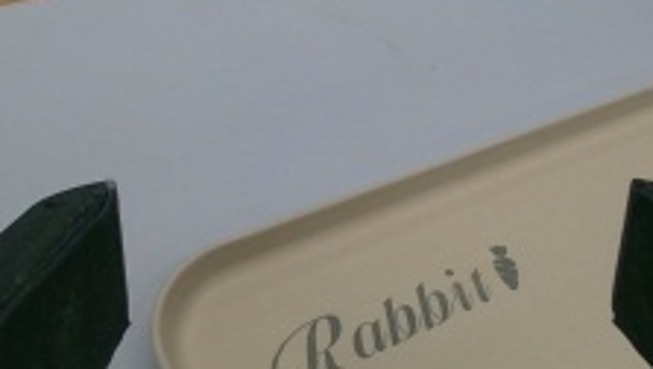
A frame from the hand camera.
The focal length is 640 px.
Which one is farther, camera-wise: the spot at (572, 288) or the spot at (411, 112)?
The spot at (411, 112)
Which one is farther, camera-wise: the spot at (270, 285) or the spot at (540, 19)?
The spot at (540, 19)
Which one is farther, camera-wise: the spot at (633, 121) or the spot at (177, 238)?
The spot at (633, 121)
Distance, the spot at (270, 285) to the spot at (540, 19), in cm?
24.2 centimeters
